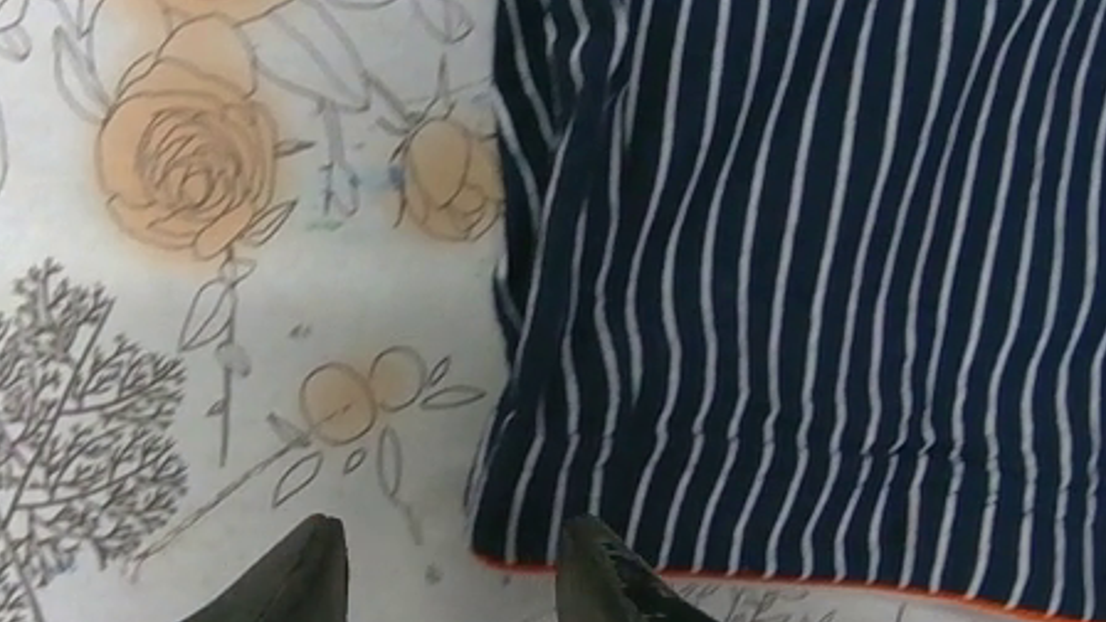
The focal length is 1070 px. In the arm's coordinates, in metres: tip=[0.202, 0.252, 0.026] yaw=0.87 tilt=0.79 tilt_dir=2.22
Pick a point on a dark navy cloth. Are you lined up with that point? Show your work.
Dark navy cloth: pixel (949, 62)
Spot straight below the gripper: (417, 506)
Gap right in the image ≈ 0.091 m
Gap up in the image ≈ 0.073 m
Image right, in the arm's axes = (cos(yaw), sin(yaw)) = (cos(0.87), sin(0.87)) = (0.645, 0.764)
Image up, in the arm's axes = (-sin(yaw), cos(yaw)) = (-0.764, 0.645)
Move = gap right · image right + gap up · image up = 0.091 · (0.645, 0.764) + 0.073 · (-0.764, 0.645) = (0.003, 0.117) m
New position = tip + move = (0.202, 0.252) + (0.003, 0.117) = (0.205, 0.369) m
Distance to move = √(0.003² + 0.117²) = 0.117 m
Lined up (within 0.02 m)? 0.117 ≥ 0.02, so no
